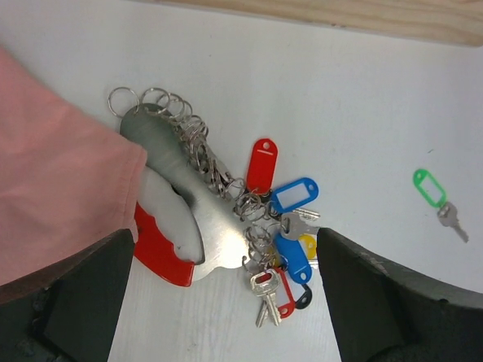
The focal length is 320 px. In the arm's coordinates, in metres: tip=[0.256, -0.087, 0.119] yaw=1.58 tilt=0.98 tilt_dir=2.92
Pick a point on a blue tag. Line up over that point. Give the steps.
Blue tag: at (301, 191)
Going straight down, the gripper lands at: (181, 228)
Error right in the image ≈ 0.106 m
Error up in the image ≈ 0.030 m
Image right, in the arm's axes = (cos(yaw), sin(yaw)) = (cos(1.58), sin(1.58)) = (-0.009, 1.000)
Image up, in the arm's axes = (-sin(yaw), cos(yaw)) = (-1.000, -0.009)
Move = error right × image right + error up × image up = 0.106 × (-0.009, 1.000) + 0.030 × (-1.000, -0.009) = (-0.031, 0.106) m
Target = tip + move = (0.256, -0.087) + (-0.031, 0.106) = (0.225, 0.019) m
Distance to move = √((-0.031)² + 0.106²) = 0.110 m
Lined up before moving (within 0.02 m)? 0.110 ≥ 0.02, so no
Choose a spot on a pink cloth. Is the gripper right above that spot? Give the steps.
Pink cloth: at (52, 178)
Going straight down, the gripper lands at: (181, 228)
Error right in the image ≈ -0.086 m
Error up in the image ≈ 0.033 m
Image right, in the arm's axes = (cos(yaw), sin(yaw)) = (cos(1.58), sin(1.58)) = (-0.009, 1.000)
Image up, in the arm's axes = (-sin(yaw), cos(yaw)) = (-1.000, -0.009)
Move = error right × image right + error up × image up = -0.086 × (-0.009, 1.000) + 0.033 × (-1.000, -0.009) = (-0.032, -0.086) m
Target = tip + move = (0.256, -0.087) + (-0.032, -0.086) = (0.224, -0.173) m
Distance to move = √((-0.032)² + (-0.086)²) = 0.092 m
Lined up (within 0.02 m)? 0.092 ≥ 0.02, so no
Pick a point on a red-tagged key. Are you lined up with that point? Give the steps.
Red-tagged key: at (261, 166)
Going straight down, the gripper lands at: (181, 228)
Error right in the image ≈ 0.067 m
Error up in the image ≈ 0.050 m
Image right, in the arm's axes = (cos(yaw), sin(yaw)) = (cos(1.58), sin(1.58)) = (-0.009, 1.000)
Image up, in the arm's axes = (-sin(yaw), cos(yaw)) = (-1.000, -0.009)
Move = error right × image right + error up × image up = 0.067 × (-0.009, 1.000) + 0.050 × (-1.000, -0.009) = (-0.051, 0.067) m
Target = tip + move = (0.256, -0.087) + (-0.051, 0.067) = (0.205, -0.020) m
Distance to move = √((-0.051)² + 0.067²) = 0.084 m
Lined up (within 0.02 m)? 0.084 ≥ 0.02, so no
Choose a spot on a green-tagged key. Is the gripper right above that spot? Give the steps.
Green-tagged key: at (424, 182)
Going straight down, the gripper lands at: (181, 228)
Error right in the image ≈ 0.254 m
Error up in the image ≈ 0.042 m
Image right, in the arm's axes = (cos(yaw), sin(yaw)) = (cos(1.58), sin(1.58)) = (-0.009, 1.000)
Image up, in the arm's axes = (-sin(yaw), cos(yaw)) = (-1.000, -0.009)
Move = error right × image right + error up × image up = 0.254 × (-0.009, 1.000) + 0.042 × (-1.000, -0.009) = (-0.044, 0.254) m
Target = tip + move = (0.256, -0.087) + (-0.044, 0.254) = (0.212, 0.167) m
Distance to move = √((-0.044)² + 0.254²) = 0.258 m
Lined up (within 0.02 m)? 0.258 ≥ 0.02, so no
